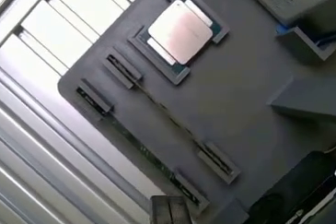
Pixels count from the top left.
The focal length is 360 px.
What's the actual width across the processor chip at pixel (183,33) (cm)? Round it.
4 centimetres
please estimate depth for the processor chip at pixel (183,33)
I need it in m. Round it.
0.29 metres
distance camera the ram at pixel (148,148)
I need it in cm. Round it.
31 centimetres
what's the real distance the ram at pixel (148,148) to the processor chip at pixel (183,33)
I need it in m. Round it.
0.10 metres
